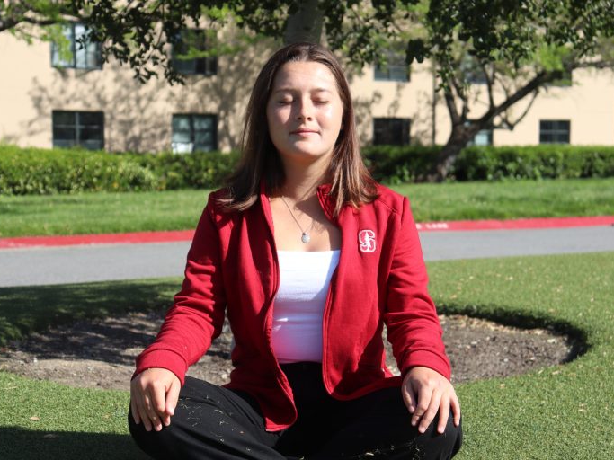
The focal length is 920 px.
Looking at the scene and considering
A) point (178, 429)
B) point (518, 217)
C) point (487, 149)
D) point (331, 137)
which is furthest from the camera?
point (487, 149)

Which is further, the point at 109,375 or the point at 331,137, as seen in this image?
the point at 109,375

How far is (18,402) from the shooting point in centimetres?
476

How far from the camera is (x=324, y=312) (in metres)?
3.10

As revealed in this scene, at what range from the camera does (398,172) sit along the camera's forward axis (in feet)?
90.4

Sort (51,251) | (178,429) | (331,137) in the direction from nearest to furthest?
1. (178,429)
2. (331,137)
3. (51,251)

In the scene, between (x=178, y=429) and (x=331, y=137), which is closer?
(x=178, y=429)

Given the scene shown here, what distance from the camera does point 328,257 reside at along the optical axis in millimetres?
3215

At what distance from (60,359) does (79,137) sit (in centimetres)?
2119

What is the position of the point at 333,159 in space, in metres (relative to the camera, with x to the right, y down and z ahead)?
(0.10, -0.26, 3.40)

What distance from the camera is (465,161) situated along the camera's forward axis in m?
28.0

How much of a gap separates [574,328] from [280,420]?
391 cm

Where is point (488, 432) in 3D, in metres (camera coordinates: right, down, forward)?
(0.83, 0.93, 4.21)

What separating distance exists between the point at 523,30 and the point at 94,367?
367cm

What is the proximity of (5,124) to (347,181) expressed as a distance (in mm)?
23540

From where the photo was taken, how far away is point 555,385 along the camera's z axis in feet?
16.4

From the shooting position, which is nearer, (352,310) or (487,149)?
(352,310)

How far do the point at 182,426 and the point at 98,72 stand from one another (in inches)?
969

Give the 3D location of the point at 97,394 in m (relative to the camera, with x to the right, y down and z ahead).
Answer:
(-1.13, 0.89, 4.95)

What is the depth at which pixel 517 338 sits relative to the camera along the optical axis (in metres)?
6.70

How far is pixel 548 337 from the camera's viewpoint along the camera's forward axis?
6.64 meters

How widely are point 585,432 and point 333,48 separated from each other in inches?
158

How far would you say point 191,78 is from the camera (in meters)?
27.6
